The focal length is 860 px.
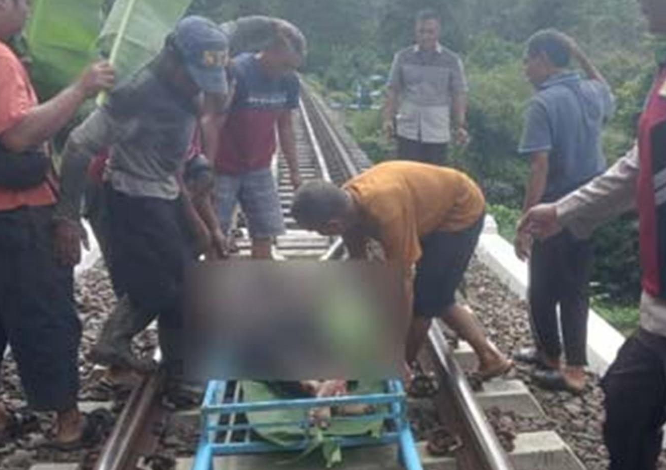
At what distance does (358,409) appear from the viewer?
4010mm

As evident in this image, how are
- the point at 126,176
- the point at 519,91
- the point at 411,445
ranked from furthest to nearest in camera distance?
1. the point at 519,91
2. the point at 126,176
3. the point at 411,445

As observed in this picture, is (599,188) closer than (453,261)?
Yes

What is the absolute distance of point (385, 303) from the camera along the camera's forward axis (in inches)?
154

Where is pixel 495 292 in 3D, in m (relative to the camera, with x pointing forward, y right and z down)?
(6.57, 1.26, 0.44)

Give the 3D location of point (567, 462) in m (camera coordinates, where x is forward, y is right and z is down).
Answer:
(3.71, 1.04, 1.01)

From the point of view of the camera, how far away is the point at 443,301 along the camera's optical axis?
4.51 metres

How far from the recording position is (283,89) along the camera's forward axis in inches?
246

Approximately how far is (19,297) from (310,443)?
1.44 metres

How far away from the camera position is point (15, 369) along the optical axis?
16.5 feet

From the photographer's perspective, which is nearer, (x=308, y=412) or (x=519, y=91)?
(x=308, y=412)

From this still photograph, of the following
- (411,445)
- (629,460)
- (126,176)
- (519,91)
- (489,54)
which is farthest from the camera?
(489,54)

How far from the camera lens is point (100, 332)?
5.28 meters

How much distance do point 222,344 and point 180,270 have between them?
2.50 ft

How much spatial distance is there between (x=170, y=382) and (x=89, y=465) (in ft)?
2.63

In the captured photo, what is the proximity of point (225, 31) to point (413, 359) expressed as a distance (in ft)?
7.65

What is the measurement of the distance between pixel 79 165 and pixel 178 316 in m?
1.05

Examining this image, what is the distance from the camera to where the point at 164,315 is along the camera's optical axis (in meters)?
4.71

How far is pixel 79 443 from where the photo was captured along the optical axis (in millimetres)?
4093

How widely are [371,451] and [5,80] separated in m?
2.20

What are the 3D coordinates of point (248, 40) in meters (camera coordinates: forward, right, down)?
(6.19, -0.59, -1.37)

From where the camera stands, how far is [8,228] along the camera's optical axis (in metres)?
3.92

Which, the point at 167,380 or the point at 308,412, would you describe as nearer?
the point at 308,412
